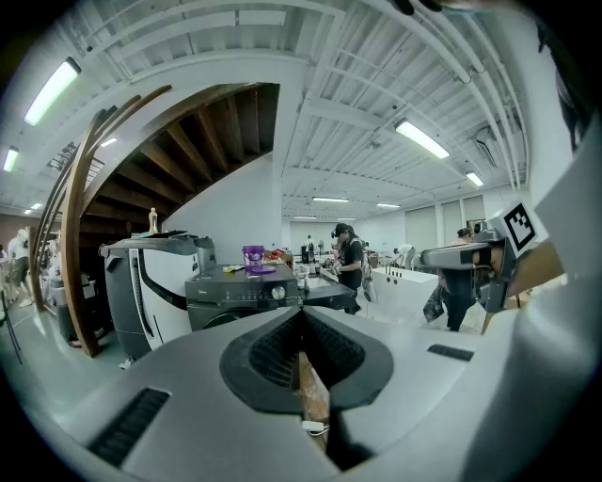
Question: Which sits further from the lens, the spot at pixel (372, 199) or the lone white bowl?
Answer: I can't find the lone white bowl in this picture.

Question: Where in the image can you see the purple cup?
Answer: (254, 256)

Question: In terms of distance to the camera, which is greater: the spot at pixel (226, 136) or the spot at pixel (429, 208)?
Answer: the spot at pixel (429, 208)

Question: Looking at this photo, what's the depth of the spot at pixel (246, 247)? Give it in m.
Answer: 1.00 meters

